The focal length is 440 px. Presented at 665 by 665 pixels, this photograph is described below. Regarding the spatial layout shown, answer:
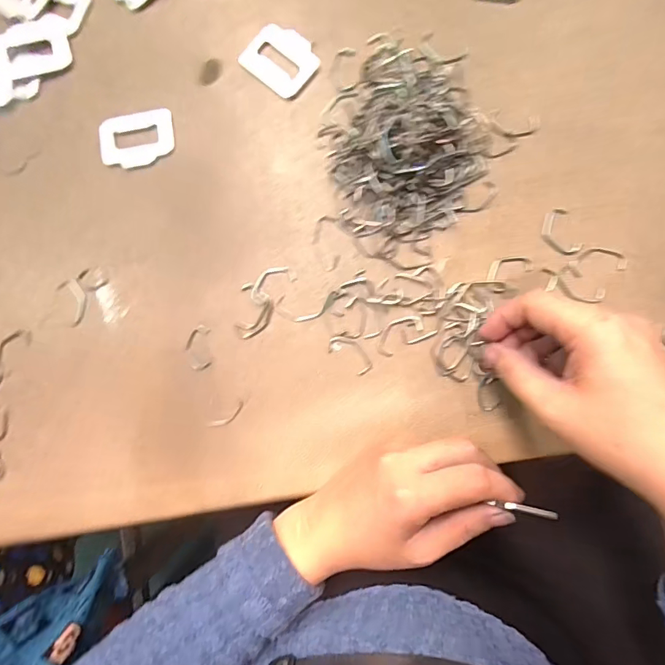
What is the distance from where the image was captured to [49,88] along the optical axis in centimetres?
34.3

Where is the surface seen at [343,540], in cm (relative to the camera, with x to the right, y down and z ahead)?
(0.6, 12.3, 25.9)

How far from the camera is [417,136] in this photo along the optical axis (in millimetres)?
278

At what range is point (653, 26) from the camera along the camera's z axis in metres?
0.305

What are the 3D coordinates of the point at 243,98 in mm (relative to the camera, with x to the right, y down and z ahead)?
(-66, -175, 326)

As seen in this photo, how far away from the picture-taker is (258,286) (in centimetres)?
31.6

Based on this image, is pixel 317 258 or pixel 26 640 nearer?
pixel 317 258

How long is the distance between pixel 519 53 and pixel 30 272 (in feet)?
1.300

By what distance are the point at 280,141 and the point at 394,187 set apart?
93 millimetres

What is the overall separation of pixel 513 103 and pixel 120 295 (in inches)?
12.47

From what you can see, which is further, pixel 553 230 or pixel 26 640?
pixel 26 640

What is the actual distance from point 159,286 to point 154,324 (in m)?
0.029

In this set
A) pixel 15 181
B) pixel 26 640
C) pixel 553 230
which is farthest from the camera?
pixel 26 640

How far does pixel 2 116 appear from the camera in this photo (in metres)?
0.341

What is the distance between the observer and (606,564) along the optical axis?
32.6 centimetres

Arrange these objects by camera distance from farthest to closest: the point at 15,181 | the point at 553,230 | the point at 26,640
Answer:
the point at 26,640 → the point at 15,181 → the point at 553,230

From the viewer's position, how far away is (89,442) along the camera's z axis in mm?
321

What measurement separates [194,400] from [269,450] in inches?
2.58

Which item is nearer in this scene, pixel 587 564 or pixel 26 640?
pixel 587 564

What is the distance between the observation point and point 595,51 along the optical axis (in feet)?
1.009

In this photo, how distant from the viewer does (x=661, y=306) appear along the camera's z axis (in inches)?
11.53

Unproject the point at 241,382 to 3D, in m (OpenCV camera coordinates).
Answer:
(-0.066, 0.036, 0.314)

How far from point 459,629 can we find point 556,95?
1.181 ft
